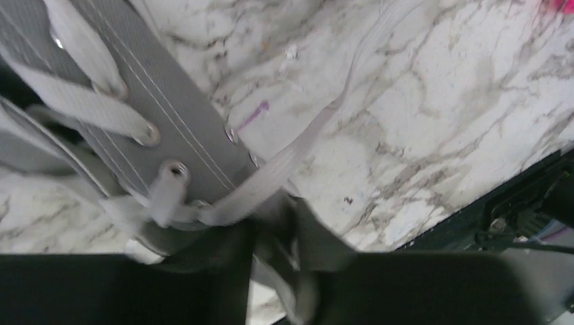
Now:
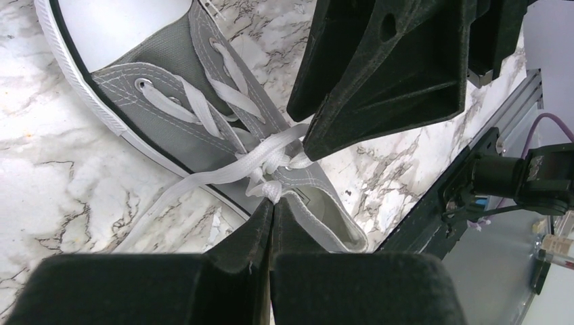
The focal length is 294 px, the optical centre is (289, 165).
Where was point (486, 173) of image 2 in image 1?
[569, 197]
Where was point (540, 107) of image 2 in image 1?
out of view
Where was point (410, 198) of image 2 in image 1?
[442, 210]
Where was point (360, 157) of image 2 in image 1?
[379, 157]
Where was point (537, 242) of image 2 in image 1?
out of view
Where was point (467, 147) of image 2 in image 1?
[557, 152]
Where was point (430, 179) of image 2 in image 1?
[481, 190]
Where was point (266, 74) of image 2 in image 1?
[231, 21]
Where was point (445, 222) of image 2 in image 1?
[478, 243]
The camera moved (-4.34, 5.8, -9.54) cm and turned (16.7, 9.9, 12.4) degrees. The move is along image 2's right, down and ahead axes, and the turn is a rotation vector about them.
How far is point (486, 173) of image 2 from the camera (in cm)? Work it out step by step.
Same point in image 1: (569, 197)
Lens distortion: small
Without the rotation = (569, 197) rotated by (-16.7, -9.9, -12.4) degrees = (503, 225)
Parallax in y = 225 - 173 = 52 px
Pixels from centre = 225 - 165 = 60 px
Depth = (focal length · move down - pixels from centre · move ahead) / parallax = (294 · 5.8 - 60 · (-9.54)) / 52 = (1705.2 - (-572.4)) / 52 = 2277.6 / 52 = 43.8 cm
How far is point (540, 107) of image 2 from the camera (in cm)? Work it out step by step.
Same point in image 1: out of view, so can't triangulate
Depth ≈ 62.5 cm
